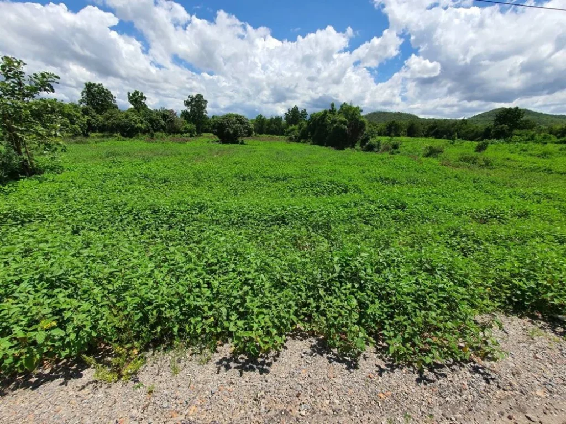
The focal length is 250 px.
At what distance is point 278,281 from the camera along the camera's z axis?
4254mm

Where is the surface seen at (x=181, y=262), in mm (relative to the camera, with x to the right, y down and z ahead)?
(-1840, 913, 4492)

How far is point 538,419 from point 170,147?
30019mm

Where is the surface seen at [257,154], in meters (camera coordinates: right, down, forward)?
(-2.41, -5.36, 23.31)

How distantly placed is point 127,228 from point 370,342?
21.1 ft

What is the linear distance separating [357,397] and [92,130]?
59.3m

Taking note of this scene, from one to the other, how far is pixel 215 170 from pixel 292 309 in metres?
12.7

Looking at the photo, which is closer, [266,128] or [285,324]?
[285,324]

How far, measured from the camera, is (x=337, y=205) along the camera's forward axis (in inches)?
367

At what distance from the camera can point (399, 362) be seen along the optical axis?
10.6 feet

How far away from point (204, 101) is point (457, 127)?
192 feet

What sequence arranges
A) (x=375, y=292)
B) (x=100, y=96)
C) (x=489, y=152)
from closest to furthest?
(x=375, y=292) → (x=489, y=152) → (x=100, y=96)

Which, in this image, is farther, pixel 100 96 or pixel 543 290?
pixel 100 96

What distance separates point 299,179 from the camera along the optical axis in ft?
45.2

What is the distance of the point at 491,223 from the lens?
827cm

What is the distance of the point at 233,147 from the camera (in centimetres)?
2919

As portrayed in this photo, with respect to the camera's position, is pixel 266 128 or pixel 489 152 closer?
pixel 489 152

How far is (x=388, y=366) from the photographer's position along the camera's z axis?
3.23 metres

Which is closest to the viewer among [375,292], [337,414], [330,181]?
[337,414]

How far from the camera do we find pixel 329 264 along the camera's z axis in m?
4.61

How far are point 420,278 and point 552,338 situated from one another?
192cm

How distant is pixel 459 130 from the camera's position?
5106cm

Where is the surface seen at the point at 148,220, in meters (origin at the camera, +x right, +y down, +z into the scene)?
(-3.95, 0.23, 7.30)
